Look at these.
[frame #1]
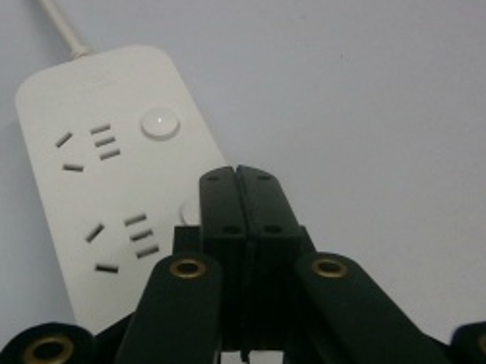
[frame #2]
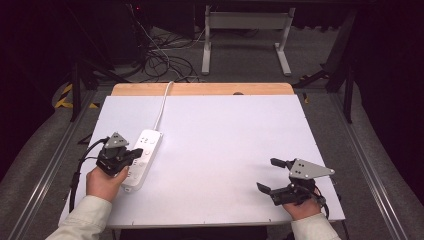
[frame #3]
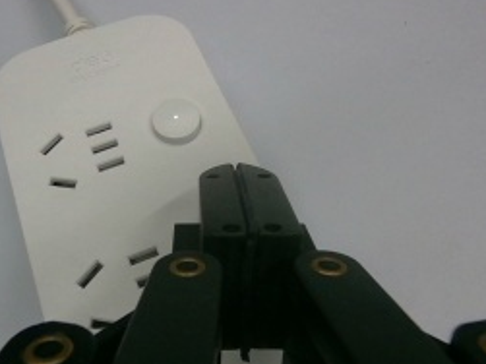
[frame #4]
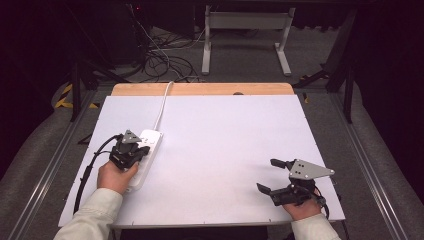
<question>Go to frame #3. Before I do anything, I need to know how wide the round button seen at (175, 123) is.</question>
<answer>About 15 mm</answer>
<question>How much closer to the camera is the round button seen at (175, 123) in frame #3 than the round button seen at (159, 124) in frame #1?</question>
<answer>39 mm</answer>
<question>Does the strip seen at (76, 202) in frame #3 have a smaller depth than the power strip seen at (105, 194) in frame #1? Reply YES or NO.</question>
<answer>YES</answer>
